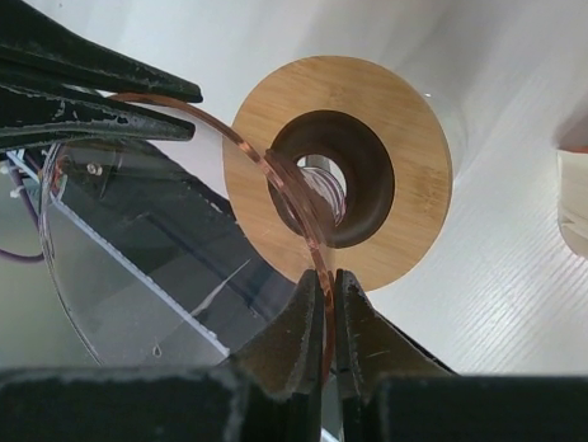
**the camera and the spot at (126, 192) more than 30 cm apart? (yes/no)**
no

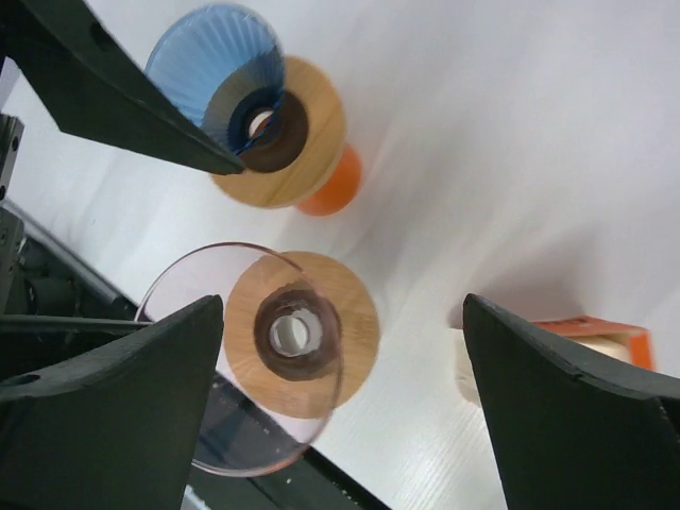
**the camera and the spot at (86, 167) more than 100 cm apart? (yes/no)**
no

